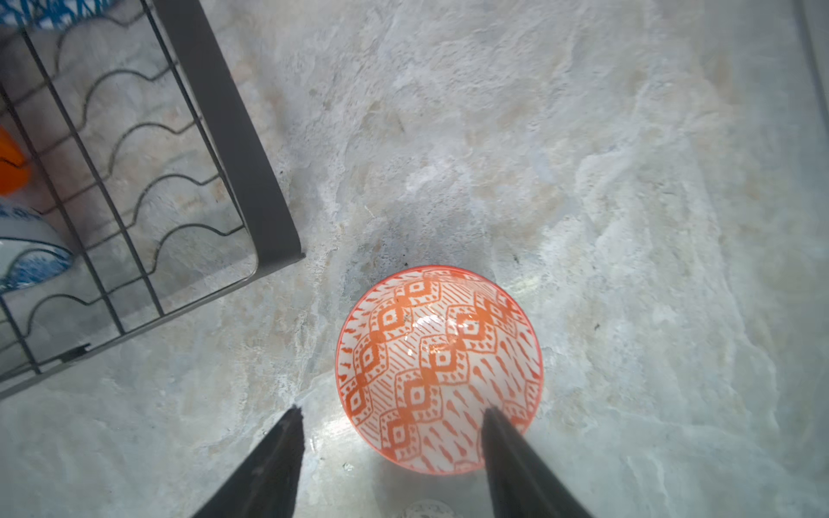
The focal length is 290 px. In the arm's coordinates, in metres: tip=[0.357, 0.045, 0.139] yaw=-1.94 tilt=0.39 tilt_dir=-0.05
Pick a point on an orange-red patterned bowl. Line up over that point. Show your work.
Orange-red patterned bowl: pixel (438, 353)
Spot straight below the gripper: (406, 334)
Error right in the picture ≈ 0.020 m
Error up in the picture ≈ -0.012 m
Picture right, in the arm's axes = (cos(yaw), sin(yaw)) = (cos(-1.94), sin(-1.94)) = (-0.361, -0.933)
Picture up, in the arm's axes = (-sin(yaw), cos(yaw)) = (0.933, -0.361)
Move = error right · picture right + error up · picture up = 0.020 · (-0.361, -0.933) + (-0.012) · (0.933, -0.361) = (-0.018, -0.014) m
Goal = tip + move = (0.357, 0.045) + (-0.018, -0.014) = (0.339, 0.031) m
Distance to move = √((-0.018)² + (-0.014)²) = 0.023 m
Lined up before the move (within 0.02 m)? 0.023 ≥ 0.02, so no
